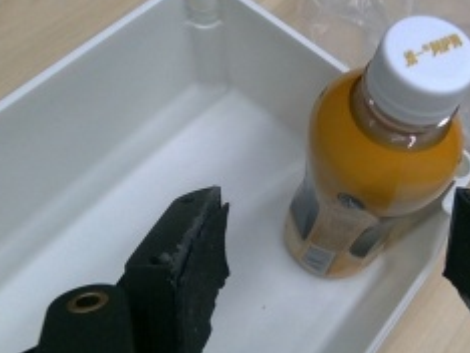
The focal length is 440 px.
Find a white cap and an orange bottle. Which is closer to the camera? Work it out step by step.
White cap: at (424, 63), depth ≈ 12.3 cm
Orange bottle: at (386, 147), depth ≈ 14.4 cm
Comparison: 12.3 < 14.4
Answer: white cap
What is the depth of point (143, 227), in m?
0.264
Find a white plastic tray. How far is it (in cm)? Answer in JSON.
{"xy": [165, 115], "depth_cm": 29.5}
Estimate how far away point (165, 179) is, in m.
0.278
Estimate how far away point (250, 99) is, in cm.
30.4
